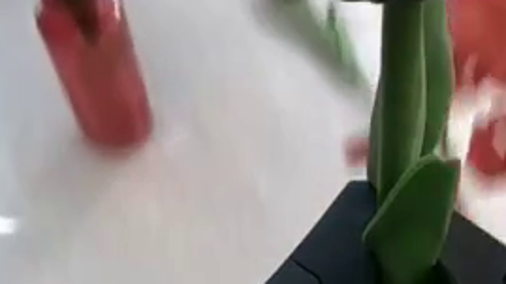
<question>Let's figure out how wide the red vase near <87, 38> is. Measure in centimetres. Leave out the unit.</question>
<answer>5.0</answer>
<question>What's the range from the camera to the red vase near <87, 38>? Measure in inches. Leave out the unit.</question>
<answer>14.2</answer>
